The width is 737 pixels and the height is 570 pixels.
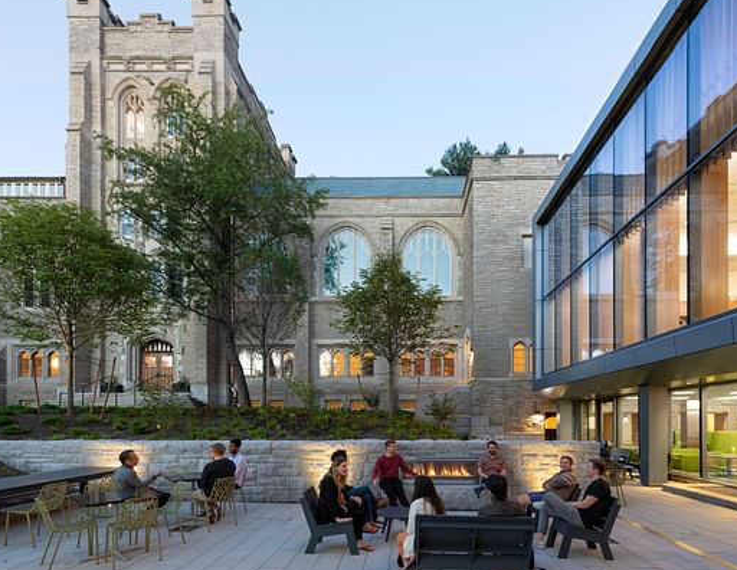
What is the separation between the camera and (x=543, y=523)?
8.73m

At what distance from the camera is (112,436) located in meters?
15.3

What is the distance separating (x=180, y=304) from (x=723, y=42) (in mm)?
17534

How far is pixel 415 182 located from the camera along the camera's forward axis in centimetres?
4344

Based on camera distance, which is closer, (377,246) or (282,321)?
(282,321)

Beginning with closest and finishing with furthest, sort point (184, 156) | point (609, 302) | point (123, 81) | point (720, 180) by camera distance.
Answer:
point (720, 180) → point (609, 302) → point (184, 156) → point (123, 81)

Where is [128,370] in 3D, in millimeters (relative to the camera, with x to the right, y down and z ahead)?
(-12516, 4487, 32318)

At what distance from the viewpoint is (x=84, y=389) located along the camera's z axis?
3006 cm

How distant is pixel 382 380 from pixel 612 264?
754 inches

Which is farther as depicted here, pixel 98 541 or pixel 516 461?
pixel 516 461

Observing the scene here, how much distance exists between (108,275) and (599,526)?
589 inches

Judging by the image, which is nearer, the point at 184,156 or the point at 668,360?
the point at 668,360

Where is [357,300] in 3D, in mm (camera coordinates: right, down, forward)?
(-379, 545, 21912)

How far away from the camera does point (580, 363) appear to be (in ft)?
57.5

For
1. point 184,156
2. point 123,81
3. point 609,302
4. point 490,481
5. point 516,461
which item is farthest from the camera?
point 123,81

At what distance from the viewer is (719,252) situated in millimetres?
9949

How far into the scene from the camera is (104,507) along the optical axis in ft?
31.3

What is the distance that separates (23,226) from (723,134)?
57.3 ft

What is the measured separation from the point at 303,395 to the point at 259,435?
4.50 metres

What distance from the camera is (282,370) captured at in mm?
33499

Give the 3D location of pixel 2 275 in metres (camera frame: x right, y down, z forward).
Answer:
(-12.01, -0.30, 20.45)

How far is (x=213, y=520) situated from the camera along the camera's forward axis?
33.6 feet

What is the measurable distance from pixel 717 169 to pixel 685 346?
303 centimetres
